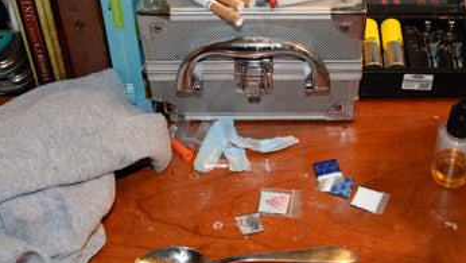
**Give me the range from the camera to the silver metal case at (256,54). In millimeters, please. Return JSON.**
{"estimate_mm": 718}

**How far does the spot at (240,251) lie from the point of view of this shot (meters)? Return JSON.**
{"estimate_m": 0.673}

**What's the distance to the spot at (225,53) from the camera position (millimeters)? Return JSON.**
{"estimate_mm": 718}

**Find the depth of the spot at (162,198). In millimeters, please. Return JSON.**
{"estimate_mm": 709}

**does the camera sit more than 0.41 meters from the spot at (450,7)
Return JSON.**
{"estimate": true}

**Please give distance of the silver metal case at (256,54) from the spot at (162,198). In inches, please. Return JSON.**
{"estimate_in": 4.9}

